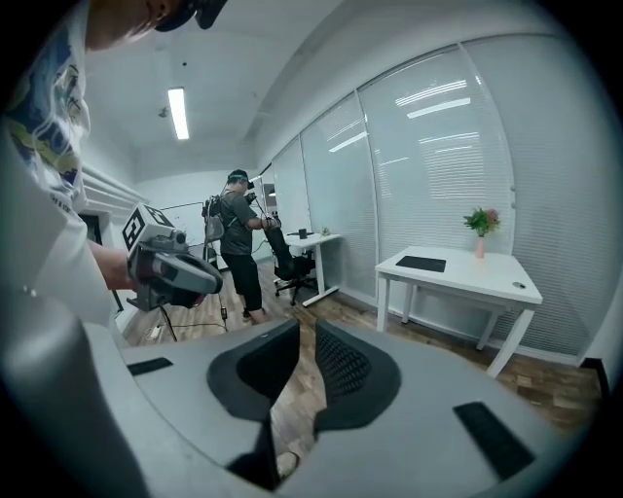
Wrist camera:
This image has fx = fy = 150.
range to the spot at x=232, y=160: 3.71 metres.
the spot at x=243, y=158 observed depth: 3.88 metres.
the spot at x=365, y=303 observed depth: 1.70 metres.
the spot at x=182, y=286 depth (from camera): 0.15 metres.
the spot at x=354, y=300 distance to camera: 1.81 metres.
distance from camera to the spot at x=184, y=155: 2.95 metres.
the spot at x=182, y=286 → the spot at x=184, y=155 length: 5.09 metres.
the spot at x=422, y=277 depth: 0.60 metres.
